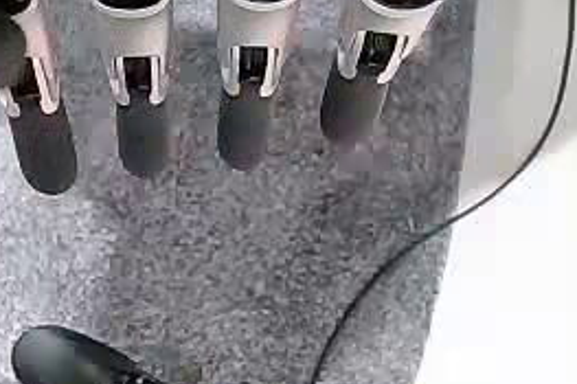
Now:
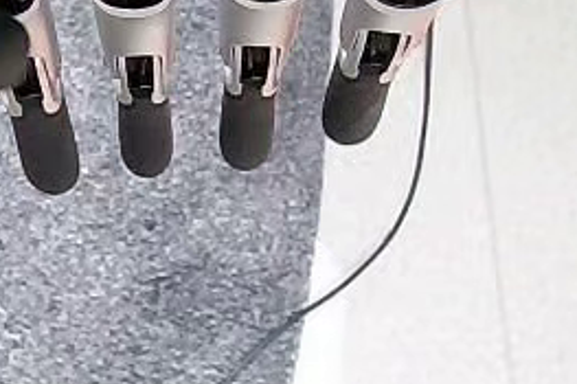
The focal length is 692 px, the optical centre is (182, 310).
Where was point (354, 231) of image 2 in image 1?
[501, 146]
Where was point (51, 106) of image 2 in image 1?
on the gripper
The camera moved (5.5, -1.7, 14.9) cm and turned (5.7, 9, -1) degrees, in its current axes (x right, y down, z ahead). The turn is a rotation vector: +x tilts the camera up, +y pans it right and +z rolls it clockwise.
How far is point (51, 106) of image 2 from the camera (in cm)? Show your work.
Same point in image 1: it moves with the camera, so can't triangulate
Depth by eye ≈ 15.5 cm
